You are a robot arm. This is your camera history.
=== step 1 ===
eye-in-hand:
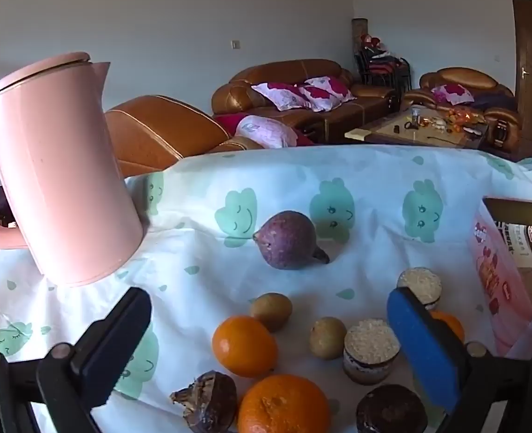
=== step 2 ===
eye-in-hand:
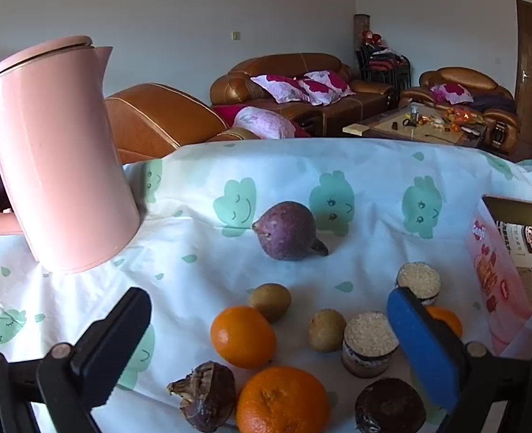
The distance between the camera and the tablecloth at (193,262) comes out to 0.23 m.
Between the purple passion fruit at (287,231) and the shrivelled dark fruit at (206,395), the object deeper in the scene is the purple passion fruit.
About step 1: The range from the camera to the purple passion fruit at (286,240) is 0.21 m.
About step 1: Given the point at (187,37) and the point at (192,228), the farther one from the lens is the point at (187,37).
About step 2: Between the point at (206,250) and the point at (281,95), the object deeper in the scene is the point at (281,95).
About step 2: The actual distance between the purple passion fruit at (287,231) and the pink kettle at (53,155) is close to 0.21 m.
